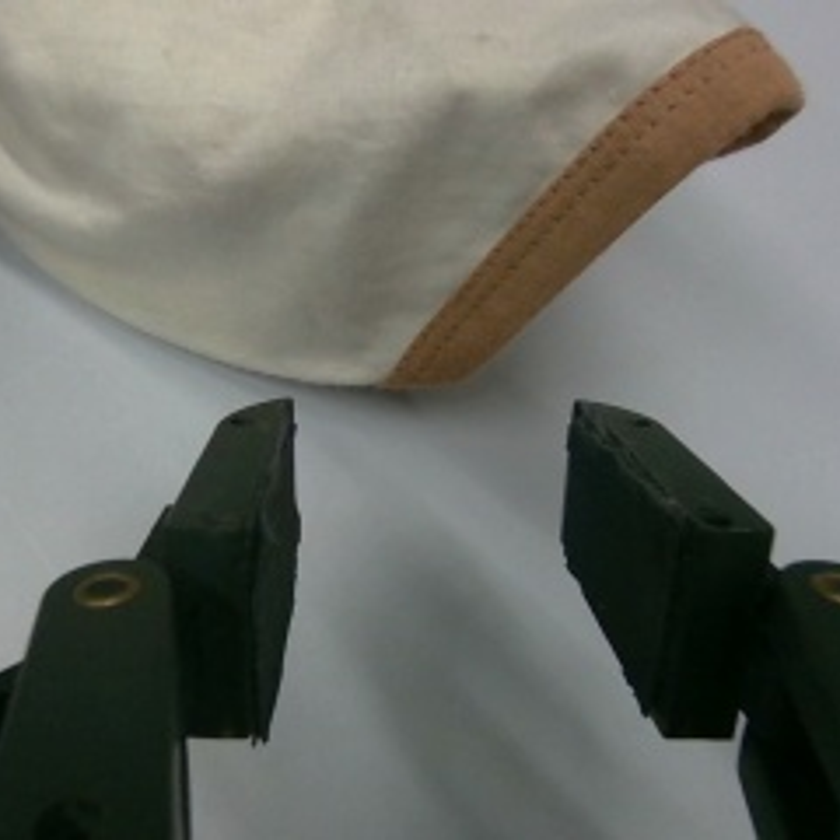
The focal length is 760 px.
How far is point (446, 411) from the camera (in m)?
0.14
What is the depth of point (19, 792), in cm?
4.7
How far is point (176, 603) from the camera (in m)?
0.07
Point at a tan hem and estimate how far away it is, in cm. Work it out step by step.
Position in the image: (582, 194)
Endpoints: (403, 355), (777, 56)
Apparent size = √((777 - 403)² + (355 - 56)²) = 479 px
Actual size ≈ 6.4 cm
Depth = focal length × actual size / apparent size = 760 × 6.4 / 479 = 10.2 cm
